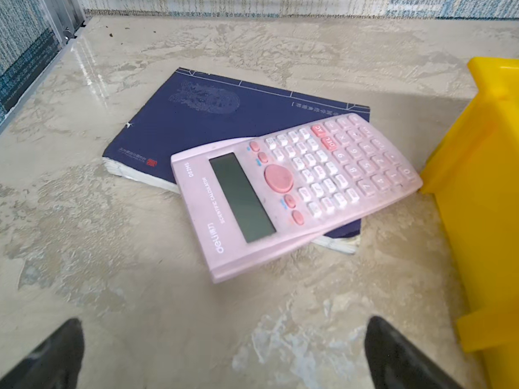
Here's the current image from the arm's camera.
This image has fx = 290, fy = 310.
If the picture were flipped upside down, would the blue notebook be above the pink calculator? no
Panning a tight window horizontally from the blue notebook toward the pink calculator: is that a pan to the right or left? right
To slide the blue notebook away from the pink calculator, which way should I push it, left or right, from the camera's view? left
